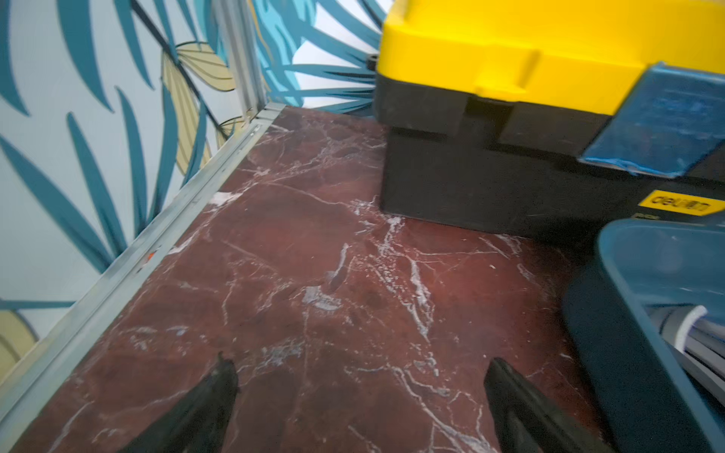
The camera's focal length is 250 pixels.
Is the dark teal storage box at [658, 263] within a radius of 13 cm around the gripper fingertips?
Nope.
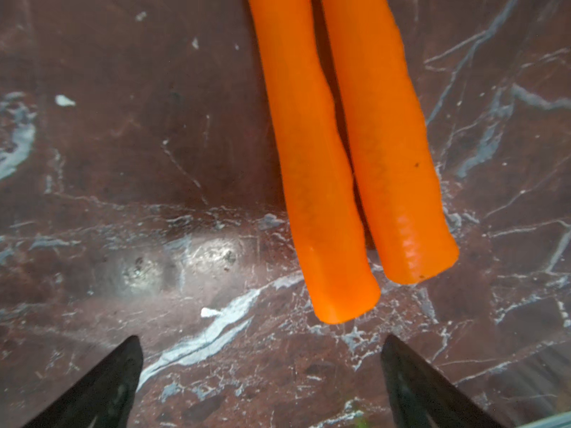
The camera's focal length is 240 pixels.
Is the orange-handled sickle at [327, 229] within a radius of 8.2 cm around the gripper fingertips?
Yep.
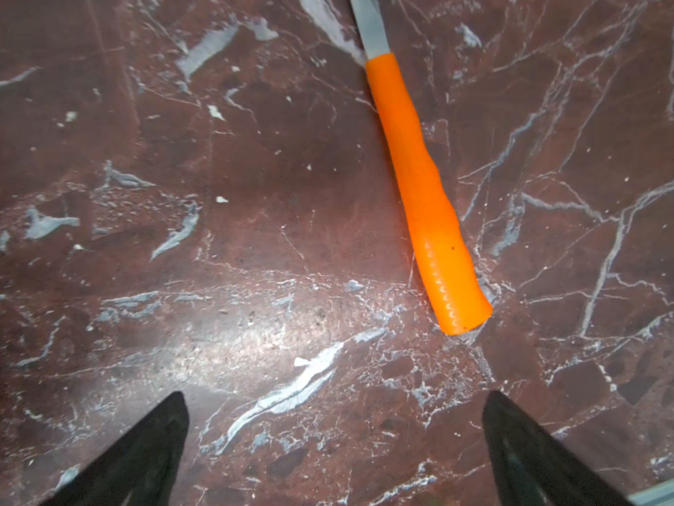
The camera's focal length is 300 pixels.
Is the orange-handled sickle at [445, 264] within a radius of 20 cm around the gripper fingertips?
Yep.
